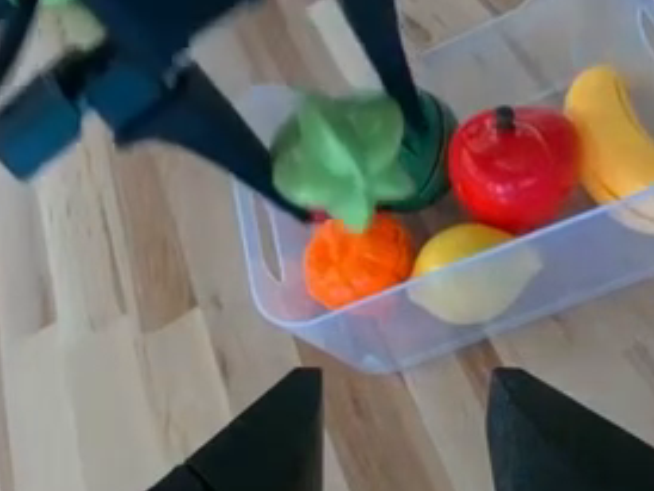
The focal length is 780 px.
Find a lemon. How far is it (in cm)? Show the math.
Location: (469, 294)
Edge pixels: (426, 245), (512, 302)
Apparent size = √((512 − 426)² + (302 − 245)²) = 103 px
True size ≈ 4.3 cm
Distance from the camera = focal length × true size / apparent size = 780 × 4.3 / 103 = 32.6 cm
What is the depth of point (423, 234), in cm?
37.1
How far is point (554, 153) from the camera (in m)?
0.323
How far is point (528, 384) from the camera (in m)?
0.101
